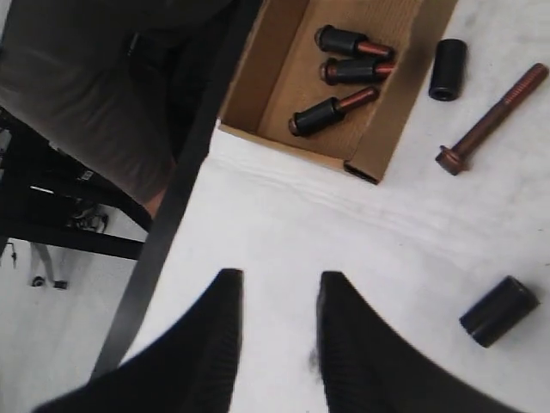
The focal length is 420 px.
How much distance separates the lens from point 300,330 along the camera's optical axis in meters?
0.296

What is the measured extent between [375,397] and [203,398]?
0.026 metres

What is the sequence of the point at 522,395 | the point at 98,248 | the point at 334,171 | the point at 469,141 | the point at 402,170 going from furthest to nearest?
the point at 98,248
the point at 334,171
the point at 402,170
the point at 469,141
the point at 522,395

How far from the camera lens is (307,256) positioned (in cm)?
30.9

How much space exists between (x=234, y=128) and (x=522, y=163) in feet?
0.688

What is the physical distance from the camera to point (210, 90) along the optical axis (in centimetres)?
46.8

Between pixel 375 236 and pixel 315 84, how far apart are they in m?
0.142

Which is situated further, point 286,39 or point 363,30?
point 286,39

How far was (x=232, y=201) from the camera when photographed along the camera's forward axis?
1.268 ft

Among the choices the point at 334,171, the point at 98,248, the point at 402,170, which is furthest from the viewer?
the point at 98,248

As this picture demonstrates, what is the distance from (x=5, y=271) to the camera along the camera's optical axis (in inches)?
125.12

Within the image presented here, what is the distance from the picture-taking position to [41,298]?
2.551m

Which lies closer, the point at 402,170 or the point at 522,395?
the point at 522,395

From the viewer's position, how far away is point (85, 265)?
2.246 m

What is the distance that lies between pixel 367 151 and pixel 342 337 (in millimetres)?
189

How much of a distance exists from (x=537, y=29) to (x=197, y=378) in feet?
0.859

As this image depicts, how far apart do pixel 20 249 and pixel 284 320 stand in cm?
316.7

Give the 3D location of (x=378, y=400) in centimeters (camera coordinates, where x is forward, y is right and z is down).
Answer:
(6.1, 1.5, 3.0)

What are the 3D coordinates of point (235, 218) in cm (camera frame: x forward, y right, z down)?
(37.7, -3.6, 2.7)

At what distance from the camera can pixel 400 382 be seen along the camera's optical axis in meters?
0.067

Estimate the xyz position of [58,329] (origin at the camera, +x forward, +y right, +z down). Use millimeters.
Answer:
(2260, -1149, 743)

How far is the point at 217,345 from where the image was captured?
0.270 ft
